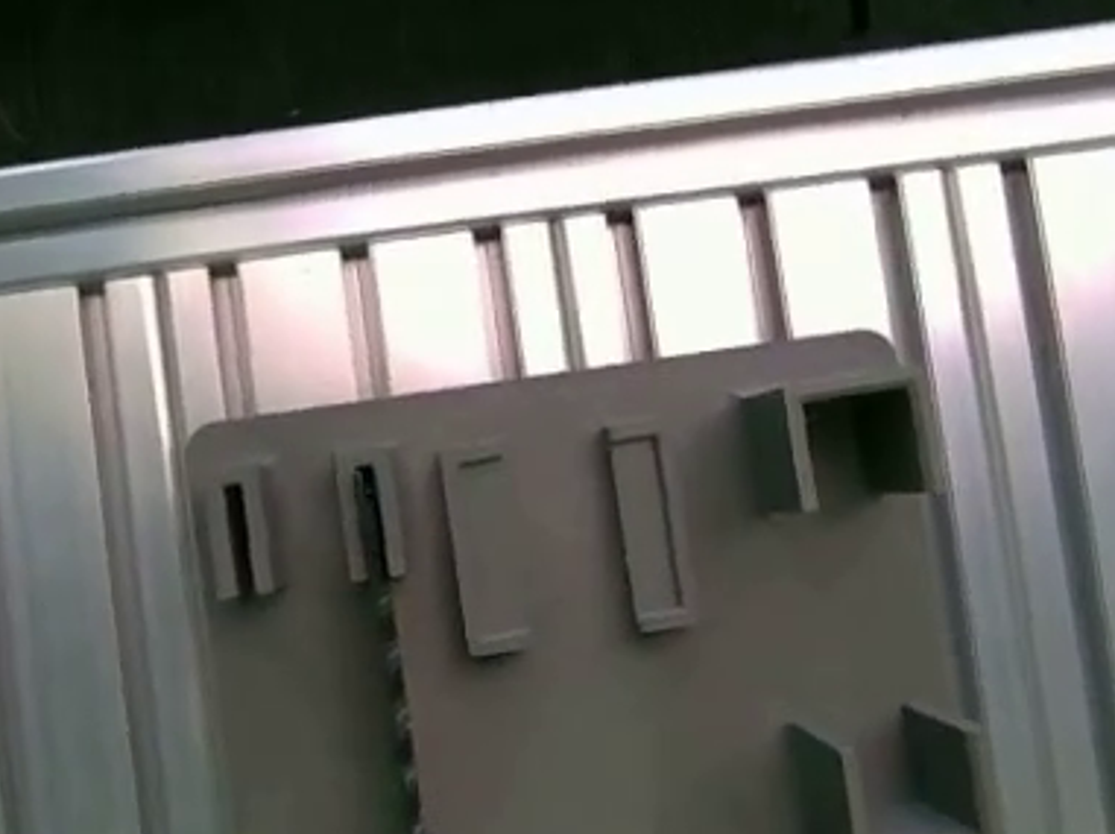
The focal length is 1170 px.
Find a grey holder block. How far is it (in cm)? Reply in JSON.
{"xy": [882, 826], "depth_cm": 31.2}
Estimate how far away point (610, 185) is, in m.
0.345
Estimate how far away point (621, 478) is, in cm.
32.5
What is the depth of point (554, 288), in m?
0.344
